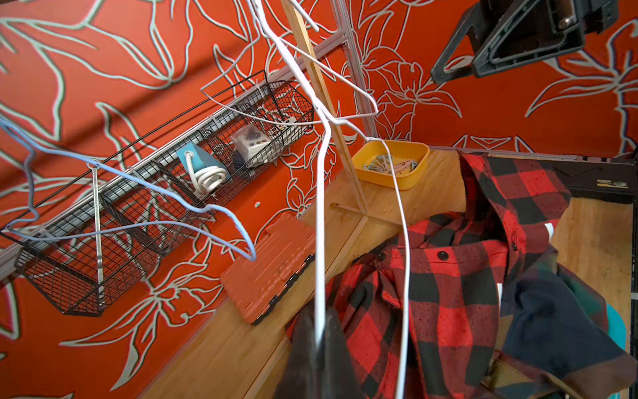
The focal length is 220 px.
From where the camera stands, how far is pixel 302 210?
32.84 inches

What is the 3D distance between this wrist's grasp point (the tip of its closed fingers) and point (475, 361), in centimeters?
23.6

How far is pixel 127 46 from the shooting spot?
0.428 meters

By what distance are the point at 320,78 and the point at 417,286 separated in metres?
0.369

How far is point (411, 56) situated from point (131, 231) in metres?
0.884

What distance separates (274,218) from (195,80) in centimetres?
42.3

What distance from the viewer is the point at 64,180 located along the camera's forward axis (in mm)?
407

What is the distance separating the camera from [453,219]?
393 mm

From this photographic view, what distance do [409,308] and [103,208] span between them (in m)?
0.555

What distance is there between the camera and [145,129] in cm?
47.3

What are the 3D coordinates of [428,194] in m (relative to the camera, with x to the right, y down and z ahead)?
(0.302, 0.004, 0.643)

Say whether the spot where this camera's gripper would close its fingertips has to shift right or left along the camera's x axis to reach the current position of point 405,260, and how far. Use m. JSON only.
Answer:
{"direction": "right", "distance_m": 0.107}

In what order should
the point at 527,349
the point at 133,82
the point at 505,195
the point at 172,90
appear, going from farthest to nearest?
the point at 172,90
the point at 133,82
the point at 505,195
the point at 527,349

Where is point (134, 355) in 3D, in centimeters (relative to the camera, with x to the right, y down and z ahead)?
(-45.6, 36.7, 53.9)

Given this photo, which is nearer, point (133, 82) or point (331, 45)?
point (133, 82)

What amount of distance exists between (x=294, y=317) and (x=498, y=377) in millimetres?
357

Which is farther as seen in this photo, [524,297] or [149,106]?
[149,106]

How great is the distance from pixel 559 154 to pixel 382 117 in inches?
21.69

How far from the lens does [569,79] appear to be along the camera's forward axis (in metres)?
0.523

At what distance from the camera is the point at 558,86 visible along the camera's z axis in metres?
0.543

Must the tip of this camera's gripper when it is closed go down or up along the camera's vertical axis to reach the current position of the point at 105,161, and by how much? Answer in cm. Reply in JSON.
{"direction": "up", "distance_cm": 10.5}

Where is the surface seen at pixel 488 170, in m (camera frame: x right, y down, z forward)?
(0.242, -0.031, 0.326)

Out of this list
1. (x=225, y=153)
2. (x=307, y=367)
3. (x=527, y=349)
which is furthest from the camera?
(x=225, y=153)

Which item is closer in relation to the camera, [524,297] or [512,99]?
[524,297]

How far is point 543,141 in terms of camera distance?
0.629 m

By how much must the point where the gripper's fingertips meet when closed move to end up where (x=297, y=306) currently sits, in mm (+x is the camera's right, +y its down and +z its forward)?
(-63, 210, 453)

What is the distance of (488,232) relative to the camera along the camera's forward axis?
31.2cm
